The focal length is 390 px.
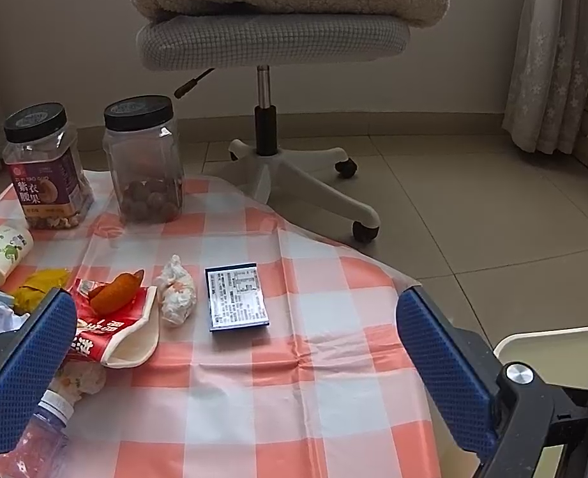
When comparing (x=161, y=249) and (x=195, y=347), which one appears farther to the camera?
(x=161, y=249)

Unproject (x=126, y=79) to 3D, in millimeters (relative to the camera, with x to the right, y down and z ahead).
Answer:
(-577, -548, 1199)

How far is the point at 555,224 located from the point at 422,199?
0.43 meters

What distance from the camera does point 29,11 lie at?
0.97m

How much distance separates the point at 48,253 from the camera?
0.46 m

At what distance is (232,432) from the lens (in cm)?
29.4

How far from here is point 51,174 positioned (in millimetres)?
443

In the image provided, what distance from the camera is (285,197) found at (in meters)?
1.06

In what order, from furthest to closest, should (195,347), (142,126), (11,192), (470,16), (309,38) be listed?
(470,16), (11,192), (309,38), (142,126), (195,347)

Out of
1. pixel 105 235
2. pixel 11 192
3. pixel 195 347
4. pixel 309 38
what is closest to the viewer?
pixel 195 347

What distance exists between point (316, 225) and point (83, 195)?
1.902ft

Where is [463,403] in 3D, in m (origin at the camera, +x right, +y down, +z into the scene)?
(0.040, 0.039, 0.081)

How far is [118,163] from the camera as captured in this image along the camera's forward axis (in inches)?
18.10

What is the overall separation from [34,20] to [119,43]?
1.136ft

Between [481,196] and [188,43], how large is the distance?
93.9 centimetres

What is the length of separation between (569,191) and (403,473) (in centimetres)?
125.2

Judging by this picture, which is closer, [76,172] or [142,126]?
[142,126]

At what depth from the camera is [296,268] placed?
0.46 metres

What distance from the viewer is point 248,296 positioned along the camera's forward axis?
15.62 inches

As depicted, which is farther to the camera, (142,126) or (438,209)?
(438,209)

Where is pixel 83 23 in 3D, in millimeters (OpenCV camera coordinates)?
(-700, -717, 1046)

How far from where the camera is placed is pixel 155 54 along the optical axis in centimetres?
50.0

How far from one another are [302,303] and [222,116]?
1090 mm
